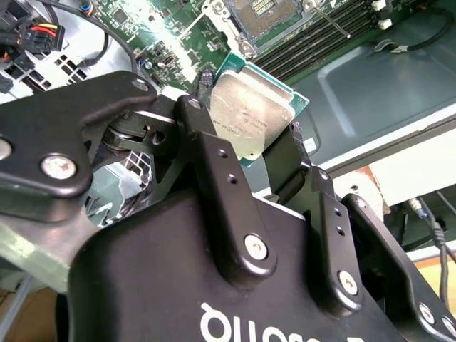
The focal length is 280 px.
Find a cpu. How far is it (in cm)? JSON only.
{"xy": [253, 117], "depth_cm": 14.7}
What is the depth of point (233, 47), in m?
0.29
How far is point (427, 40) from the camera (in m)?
0.24
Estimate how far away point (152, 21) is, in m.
0.28
